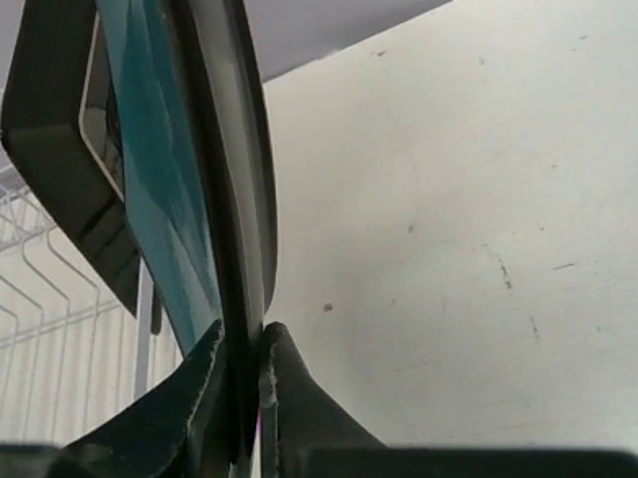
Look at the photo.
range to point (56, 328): 52.2cm
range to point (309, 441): 8.0cm
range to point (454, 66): 46.0cm
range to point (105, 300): 51.1cm
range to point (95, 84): 35.2cm
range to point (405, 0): 49.8cm
